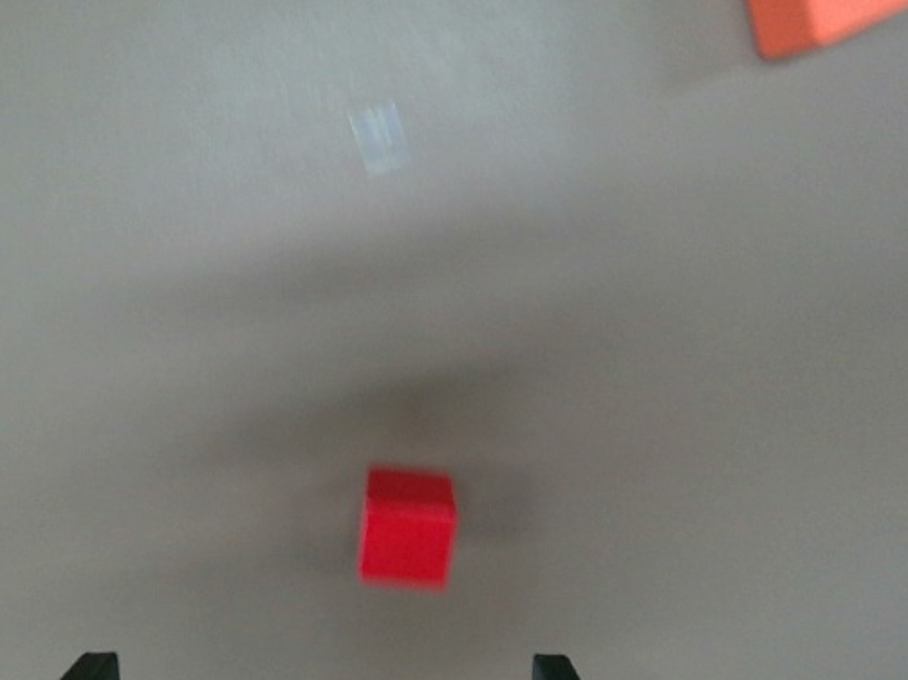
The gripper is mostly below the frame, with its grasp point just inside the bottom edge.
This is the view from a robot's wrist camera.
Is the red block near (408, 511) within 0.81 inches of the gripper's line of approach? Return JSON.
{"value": false}
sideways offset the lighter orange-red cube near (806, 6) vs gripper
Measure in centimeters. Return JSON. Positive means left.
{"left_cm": -19.5}
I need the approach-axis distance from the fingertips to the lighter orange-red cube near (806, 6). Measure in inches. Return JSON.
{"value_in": 5.9}
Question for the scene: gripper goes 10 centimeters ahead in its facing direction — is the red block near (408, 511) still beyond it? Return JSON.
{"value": true}
